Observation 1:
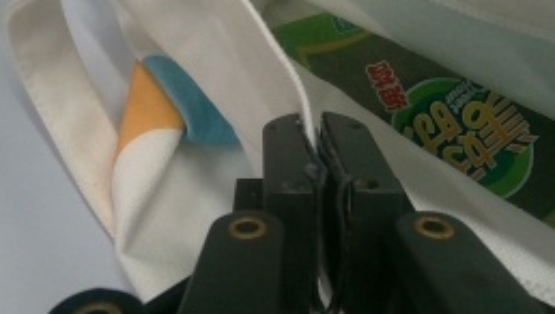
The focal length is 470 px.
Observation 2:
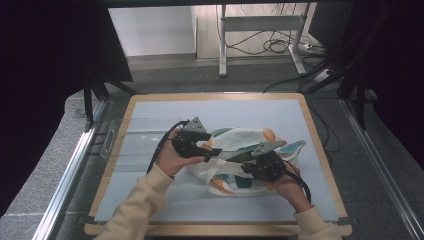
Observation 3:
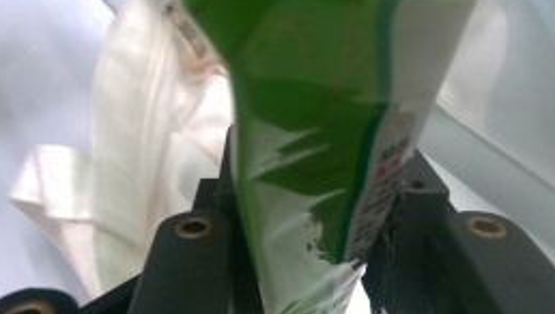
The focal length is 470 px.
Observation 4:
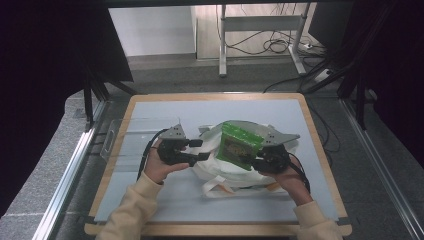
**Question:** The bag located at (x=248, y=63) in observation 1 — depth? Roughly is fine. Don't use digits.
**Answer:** twelve centimetres

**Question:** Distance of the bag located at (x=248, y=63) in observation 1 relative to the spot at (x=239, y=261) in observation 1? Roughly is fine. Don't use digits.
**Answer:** seven centimetres

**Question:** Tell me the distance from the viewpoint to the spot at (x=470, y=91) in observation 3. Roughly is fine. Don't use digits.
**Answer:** twenty-one centimetres

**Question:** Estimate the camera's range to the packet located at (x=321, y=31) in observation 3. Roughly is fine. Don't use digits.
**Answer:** five centimetres

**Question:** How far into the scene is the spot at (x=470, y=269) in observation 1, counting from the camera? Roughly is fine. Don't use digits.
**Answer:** six centimetres

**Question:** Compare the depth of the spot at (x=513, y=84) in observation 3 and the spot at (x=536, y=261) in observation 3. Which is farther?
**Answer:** the spot at (x=513, y=84) in observation 3

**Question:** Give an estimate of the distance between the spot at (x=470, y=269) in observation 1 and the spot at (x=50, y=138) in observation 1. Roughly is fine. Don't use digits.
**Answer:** twenty centimetres

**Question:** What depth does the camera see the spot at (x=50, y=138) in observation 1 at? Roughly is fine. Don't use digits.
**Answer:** twenty-one centimetres

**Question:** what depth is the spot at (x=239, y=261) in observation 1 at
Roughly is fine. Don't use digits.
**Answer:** six centimetres

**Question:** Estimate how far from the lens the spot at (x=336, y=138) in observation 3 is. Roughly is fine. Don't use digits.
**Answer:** six centimetres

